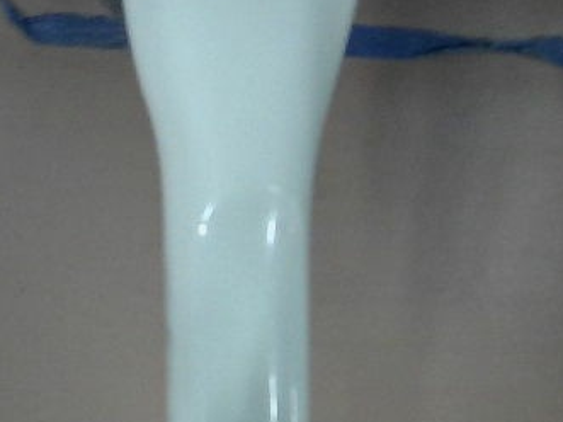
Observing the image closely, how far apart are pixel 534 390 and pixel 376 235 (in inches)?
3.75

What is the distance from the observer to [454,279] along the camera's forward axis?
0.294 m

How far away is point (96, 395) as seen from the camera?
282 mm

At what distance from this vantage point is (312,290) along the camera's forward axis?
0.284m

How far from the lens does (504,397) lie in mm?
314

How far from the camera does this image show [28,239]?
259mm

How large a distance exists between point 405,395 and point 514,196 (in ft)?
0.276

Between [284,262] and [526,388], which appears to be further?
[526,388]

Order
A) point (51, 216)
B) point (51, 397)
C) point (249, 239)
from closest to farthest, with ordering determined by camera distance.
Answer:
point (249, 239), point (51, 216), point (51, 397)

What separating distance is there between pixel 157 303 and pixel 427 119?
110mm

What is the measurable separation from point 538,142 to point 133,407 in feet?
0.558

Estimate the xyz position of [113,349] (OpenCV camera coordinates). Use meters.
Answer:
(-0.060, 0.050, 0.277)

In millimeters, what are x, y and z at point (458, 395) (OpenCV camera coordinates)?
(68, 72, 310)

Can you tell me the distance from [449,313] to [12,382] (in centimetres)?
16.2

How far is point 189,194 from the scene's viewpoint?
0.464 ft

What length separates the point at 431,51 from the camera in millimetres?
265

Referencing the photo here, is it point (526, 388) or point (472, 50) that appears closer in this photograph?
point (472, 50)

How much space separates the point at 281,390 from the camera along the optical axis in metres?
0.143

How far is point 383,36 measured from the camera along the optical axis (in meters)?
0.260

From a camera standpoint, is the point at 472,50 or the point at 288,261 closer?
the point at 288,261

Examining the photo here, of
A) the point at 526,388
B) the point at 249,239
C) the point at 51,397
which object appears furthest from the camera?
the point at 526,388

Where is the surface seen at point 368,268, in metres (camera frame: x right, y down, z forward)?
(0.031, 0.020, 0.286)

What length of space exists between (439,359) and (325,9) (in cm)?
19.4
